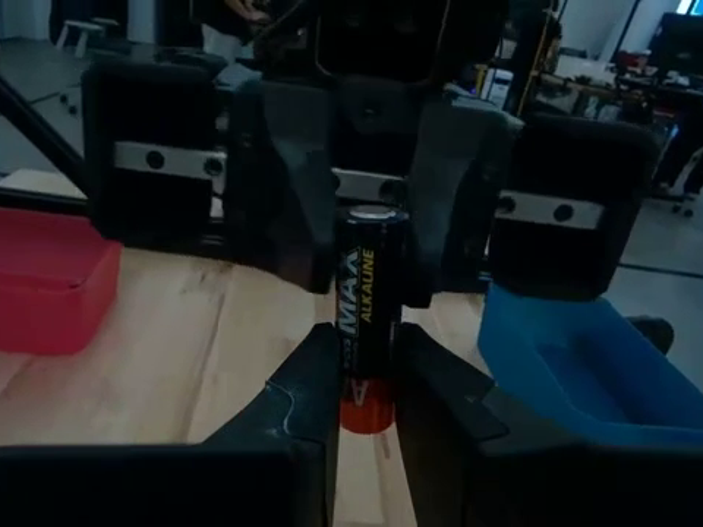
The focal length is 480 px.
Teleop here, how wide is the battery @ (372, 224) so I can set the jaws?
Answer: 1.2cm
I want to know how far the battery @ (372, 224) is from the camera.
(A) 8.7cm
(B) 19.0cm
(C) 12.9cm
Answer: A
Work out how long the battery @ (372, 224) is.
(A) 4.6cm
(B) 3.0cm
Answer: A
